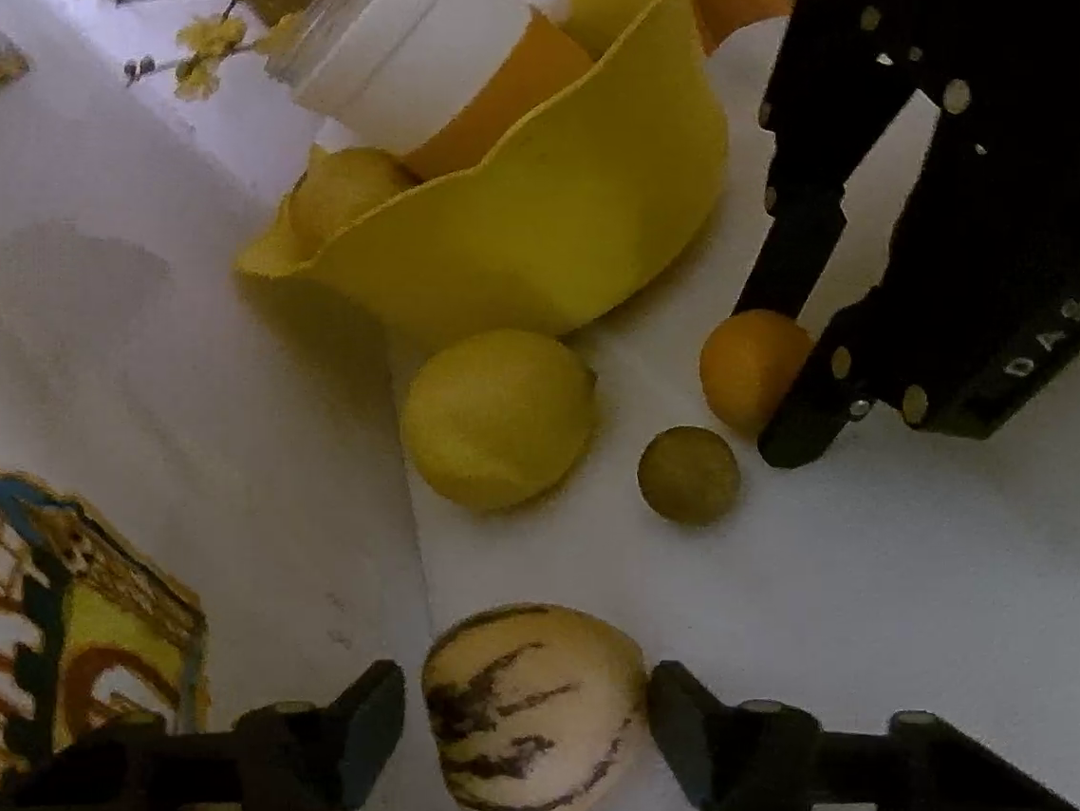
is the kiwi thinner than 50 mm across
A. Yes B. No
A
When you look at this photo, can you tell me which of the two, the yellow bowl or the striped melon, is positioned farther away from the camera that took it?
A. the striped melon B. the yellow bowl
B
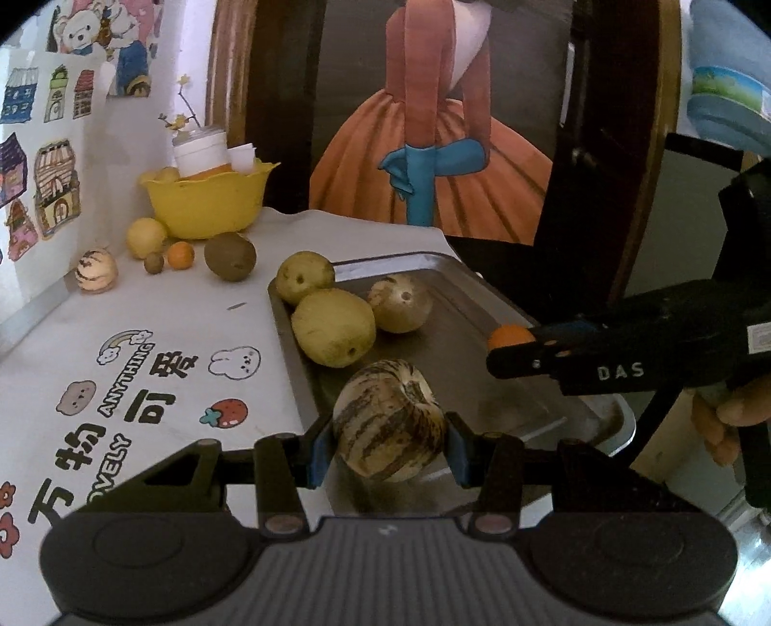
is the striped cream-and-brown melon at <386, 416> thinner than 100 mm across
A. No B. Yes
B
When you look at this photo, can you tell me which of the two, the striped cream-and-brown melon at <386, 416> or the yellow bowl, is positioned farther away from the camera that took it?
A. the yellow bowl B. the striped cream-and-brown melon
A
